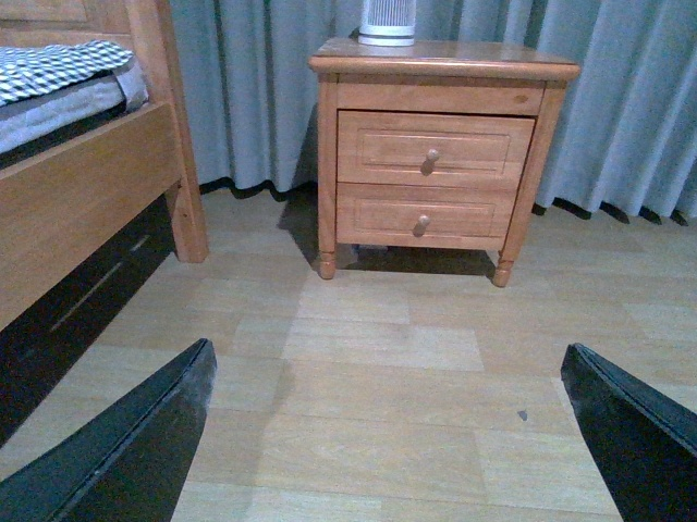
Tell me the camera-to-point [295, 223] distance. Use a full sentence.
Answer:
Relative to the camera, point [295, 223] sits at a depth of 127.6 centimetres.
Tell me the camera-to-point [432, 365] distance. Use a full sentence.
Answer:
Relative to the camera, point [432, 365] sits at a depth of 79.3 centimetres.
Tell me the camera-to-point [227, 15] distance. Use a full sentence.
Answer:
Relative to the camera, point [227, 15] sits at a depth of 104.0 centimetres.
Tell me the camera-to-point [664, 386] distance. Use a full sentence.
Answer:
Relative to the camera, point [664, 386] sits at a depth of 75.5 centimetres.
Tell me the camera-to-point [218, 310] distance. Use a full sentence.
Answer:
Relative to the camera, point [218, 310] sits at a depth of 90.9 centimetres.
